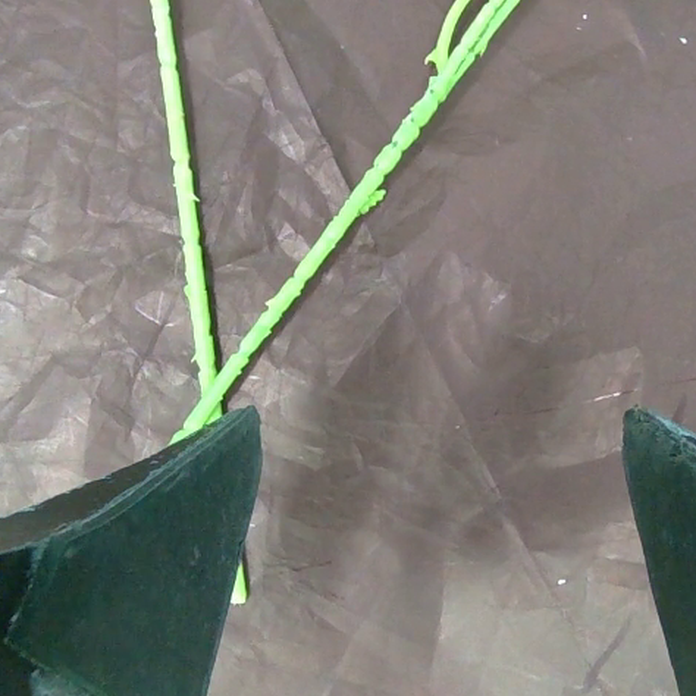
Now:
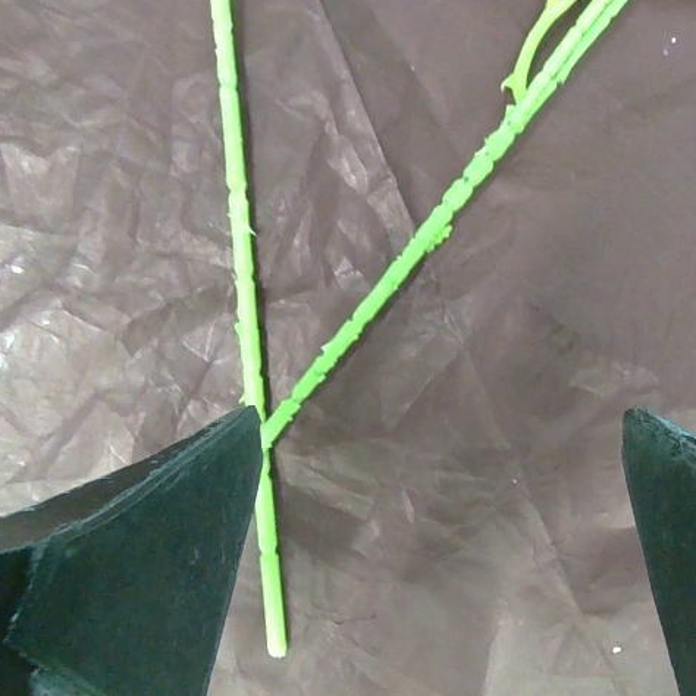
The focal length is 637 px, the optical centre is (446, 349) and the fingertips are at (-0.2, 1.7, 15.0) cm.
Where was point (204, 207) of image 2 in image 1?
[150, 179]
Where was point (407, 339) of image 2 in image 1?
[348, 297]
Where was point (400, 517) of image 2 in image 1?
[349, 466]
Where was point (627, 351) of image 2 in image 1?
[555, 300]
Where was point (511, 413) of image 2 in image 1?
[450, 362]
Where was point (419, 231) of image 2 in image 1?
[352, 193]
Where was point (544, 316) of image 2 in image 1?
[475, 270]
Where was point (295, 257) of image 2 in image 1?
[239, 224]
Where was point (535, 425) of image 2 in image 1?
[473, 373]
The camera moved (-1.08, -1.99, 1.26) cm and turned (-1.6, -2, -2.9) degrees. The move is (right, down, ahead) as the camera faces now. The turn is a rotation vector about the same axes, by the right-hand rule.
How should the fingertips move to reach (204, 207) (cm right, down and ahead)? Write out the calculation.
Same point in image 1: (150, 179)
Lens distortion: small
Without the rotation = (150, 179) rotated by (1.6, 2, 2.9) degrees = (184, 148)
Shift in y = 148 − 207 = -59 px
Pixels from centre = 148 − 349 = -201 px
Depth = (focal length × move down − pixels from centre × move ahead) / shift = (637 × (-1.99) − (-201) × 1.26) / (-59) = (-1267.63 − (-253.26)) / (-59) = -1014.37 / (-59) = 17.2 cm
Right of the camera = (x − centre x) × depth / focal length = (204 − 446) × 17.2 / 637 = -6.5 cm
Down from the camera = (y − centre y) × depth / focal length = (207 − 349) × 17.2 / 637 = -3.8 cm
From the fingertips = (right, down, depth) − fingertips = (-6.5, -3.8, 17.2) − (-0.2, 1.7, 15.0) = (-6.3, -5.5, 2.2) cm
Is that point where the fingertips would close? no
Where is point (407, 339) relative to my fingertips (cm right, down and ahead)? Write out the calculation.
Same point in image 1: (348, 297)
Lens distortion: small
Without the rotation = (348, 297) rotated by (1.6, 2, 2.9) degrees = (374, 275)
Shift in y = 275 − 339 = -64 px
Pixels from centre = 275 − 349 = -74 px
Depth = (focal length × move down − pixels from centre × move ahead) / shift = (637 × (-1.99) − (-74) × 1.26) / (-64) = (-1267.63 − (-93.24)) / (-64) = -1174.39 / (-64) = 18.3 cm
Right of the camera = (x − centre x) × depth / focal length = (407 − 446) × 18.3 / 637 = -1.1 cm
Down from the camera = (y − centre y) × depth / focal length = (339 − 349) × 18.3 / 637 = -0.3 cm
From the fingertips = (right, down, depth) − fingertips = (-1.1, -0.3, 18.3) − (-0.2, 1.7, 15.0) = (-0.9, -2.0, 3.3) cm
Is that point where the fingertips would close? no
